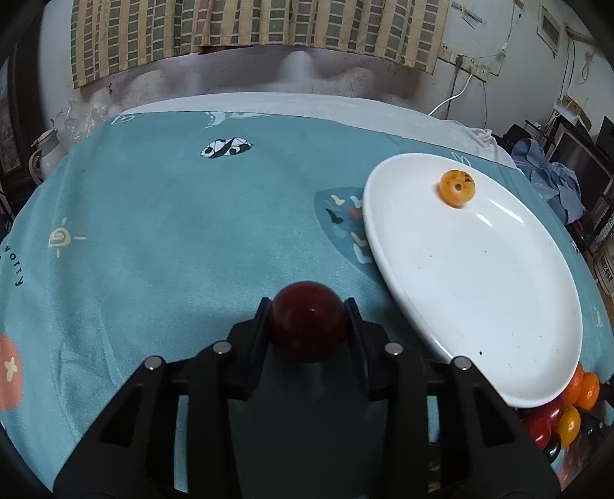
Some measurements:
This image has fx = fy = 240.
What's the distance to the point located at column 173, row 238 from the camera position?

0.144 m

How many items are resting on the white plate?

There is one item on the white plate.

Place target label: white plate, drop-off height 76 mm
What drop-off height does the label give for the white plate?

The label gives a drop-off height of 76 mm.

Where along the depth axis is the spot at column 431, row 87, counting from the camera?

0.740 m

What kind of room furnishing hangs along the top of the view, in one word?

Curtain

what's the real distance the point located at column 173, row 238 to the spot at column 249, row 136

0.155 m

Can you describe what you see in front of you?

A dark red, round object sits between the two black jaws of my gripper, over a teal cloth printed with small pictures. To the right is a white oval plate with a small yellow-orange item on it, and more red, orange and yellow round items are partly visible beside the plate. A patterned curtain hangs along a pale wall in the background.

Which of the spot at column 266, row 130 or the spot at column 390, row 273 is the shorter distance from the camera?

the spot at column 390, row 273

